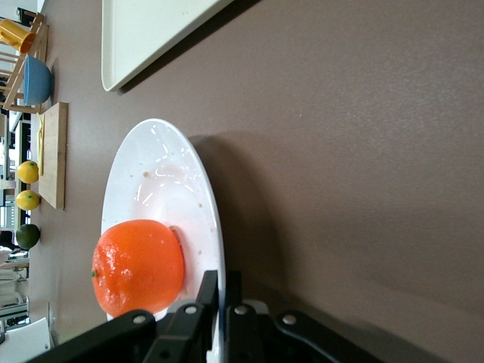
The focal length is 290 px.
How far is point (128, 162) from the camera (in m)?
0.259
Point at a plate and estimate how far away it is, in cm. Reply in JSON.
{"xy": [159, 181], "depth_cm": 25.0}
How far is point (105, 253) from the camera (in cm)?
20.0
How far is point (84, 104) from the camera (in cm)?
52.5
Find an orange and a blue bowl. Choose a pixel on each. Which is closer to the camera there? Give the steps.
Orange: pixel (138, 266), depth ≈ 19.4 cm
Blue bowl: pixel (38, 79), depth ≈ 77.3 cm
Depths: 19.4 < 77.3
Closer: orange
